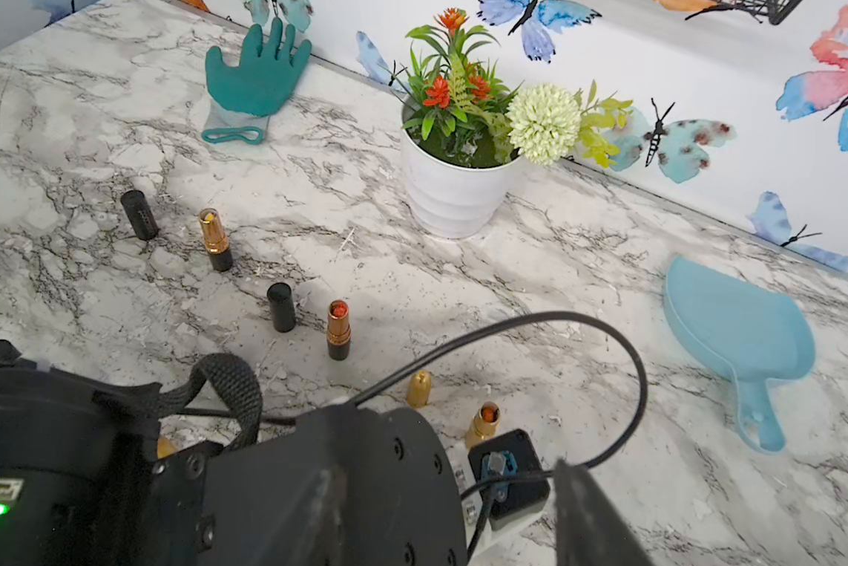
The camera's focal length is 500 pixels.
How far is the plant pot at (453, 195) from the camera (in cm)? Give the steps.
Actual size ≈ 9.6 cm
Edges: (404, 179), (501, 202)
Size in pixels = √((501 − 404)² + (202 − 179)²) = 100 px
Distance from the camera = focal length × actual size ÷ size in pixels = 500 × 9.6 ÷ 100 = 48.0 cm
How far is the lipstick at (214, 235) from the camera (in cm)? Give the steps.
Actual size ≈ 6.0 cm
Edges: (208, 208), (223, 271)
Size in pixels = √((223 − 208)² + (271 − 208)²) = 65 px
Distance from the camera = focal length × actual size ÷ size in pixels = 500 × 6.0 ÷ 65 = 46.2 cm
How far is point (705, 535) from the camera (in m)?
0.383
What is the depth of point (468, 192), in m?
0.454
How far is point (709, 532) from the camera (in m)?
0.384
